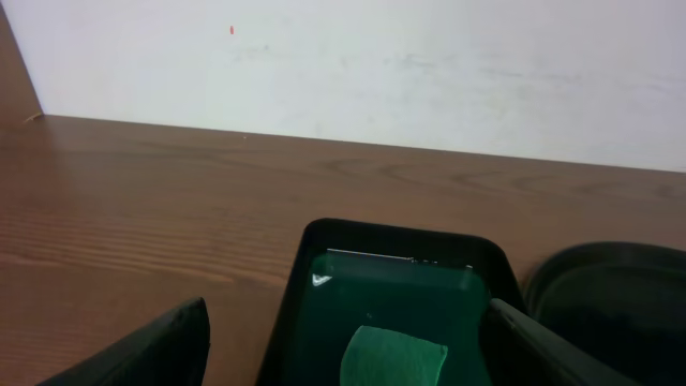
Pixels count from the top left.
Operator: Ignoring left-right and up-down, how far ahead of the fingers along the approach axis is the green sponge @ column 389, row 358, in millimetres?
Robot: About 90 millimetres.
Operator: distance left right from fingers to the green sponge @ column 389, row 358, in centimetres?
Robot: Right by 3.0 centimetres.
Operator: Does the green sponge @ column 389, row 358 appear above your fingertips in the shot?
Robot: No.
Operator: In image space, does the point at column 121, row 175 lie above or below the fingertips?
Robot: Above.
